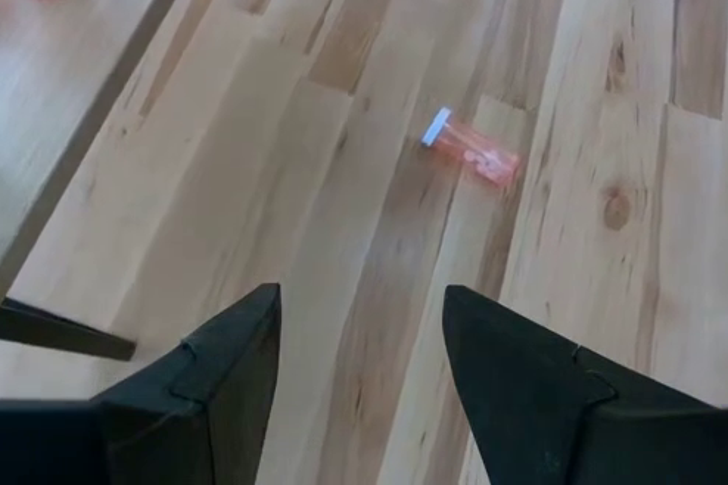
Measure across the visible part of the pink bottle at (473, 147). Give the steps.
True size ≈ 6.8 cm
Edges: (432, 124), (516, 172)
Apparent size = √((516 - 432)² + (172 - 124)²) = 97 px
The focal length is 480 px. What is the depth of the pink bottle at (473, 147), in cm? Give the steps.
Depth = focal length · true size / apparent size = 480 · 6.8 / 97 = 33.6 cm
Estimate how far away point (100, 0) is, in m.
0.189
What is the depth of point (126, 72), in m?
0.184
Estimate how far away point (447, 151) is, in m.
0.331
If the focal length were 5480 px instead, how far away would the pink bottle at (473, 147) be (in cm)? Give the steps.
Depth = focal length · true size / apparent size = 5480 · 6.8 / 97 = 384.2 cm
